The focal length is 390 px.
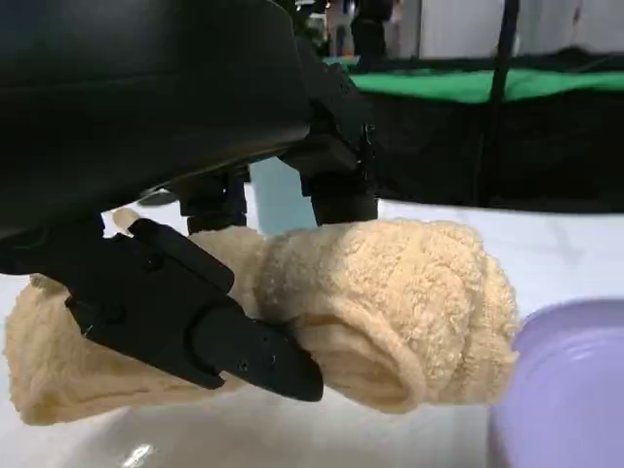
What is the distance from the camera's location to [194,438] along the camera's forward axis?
18.8 cm

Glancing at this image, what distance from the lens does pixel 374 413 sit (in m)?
0.194

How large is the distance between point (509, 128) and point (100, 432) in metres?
0.793

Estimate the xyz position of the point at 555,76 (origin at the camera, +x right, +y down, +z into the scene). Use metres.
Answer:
(0.464, -0.311, 0.739)

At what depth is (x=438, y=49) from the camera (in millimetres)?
1606

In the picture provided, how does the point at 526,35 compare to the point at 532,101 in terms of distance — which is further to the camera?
the point at 526,35

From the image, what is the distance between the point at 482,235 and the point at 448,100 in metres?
0.472

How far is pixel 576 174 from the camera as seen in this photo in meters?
0.714

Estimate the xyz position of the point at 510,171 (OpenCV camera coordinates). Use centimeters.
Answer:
(39.1, -13.1, 77.2)

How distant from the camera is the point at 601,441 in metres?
0.168

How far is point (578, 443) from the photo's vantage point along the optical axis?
16.7 cm

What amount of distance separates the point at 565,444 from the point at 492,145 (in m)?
0.688

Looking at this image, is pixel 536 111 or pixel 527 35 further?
pixel 527 35

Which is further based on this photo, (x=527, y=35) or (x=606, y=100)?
(x=527, y=35)

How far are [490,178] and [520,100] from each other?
0.516 ft

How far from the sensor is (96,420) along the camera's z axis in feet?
0.662

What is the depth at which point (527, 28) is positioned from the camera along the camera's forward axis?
1.554m

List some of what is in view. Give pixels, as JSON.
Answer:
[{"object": "towel", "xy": [390, 303]}]
